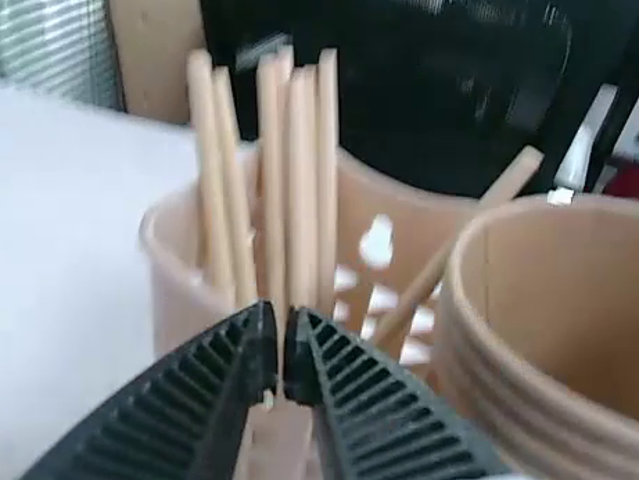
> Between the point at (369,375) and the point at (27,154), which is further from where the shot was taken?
point at (27,154)
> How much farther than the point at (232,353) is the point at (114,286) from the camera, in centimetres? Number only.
24.2
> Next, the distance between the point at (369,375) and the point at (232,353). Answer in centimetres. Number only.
2.7
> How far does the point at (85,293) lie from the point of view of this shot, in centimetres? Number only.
35.1
